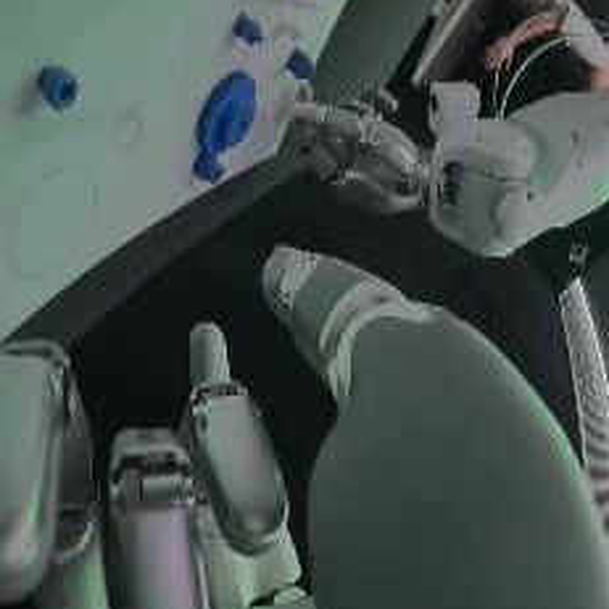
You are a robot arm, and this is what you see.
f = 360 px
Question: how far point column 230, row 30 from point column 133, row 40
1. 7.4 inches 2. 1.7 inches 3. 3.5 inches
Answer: 3

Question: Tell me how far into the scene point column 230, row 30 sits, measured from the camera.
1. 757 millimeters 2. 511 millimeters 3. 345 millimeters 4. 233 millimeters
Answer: 4

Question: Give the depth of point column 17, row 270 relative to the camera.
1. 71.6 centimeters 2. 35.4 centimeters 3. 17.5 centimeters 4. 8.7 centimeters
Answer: 3

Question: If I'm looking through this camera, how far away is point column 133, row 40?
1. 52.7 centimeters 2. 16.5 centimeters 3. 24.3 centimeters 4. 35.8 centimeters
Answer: 2

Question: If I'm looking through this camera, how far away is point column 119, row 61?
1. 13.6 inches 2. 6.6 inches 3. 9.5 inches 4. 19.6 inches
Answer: 2

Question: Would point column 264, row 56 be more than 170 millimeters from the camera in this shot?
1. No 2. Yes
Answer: 2

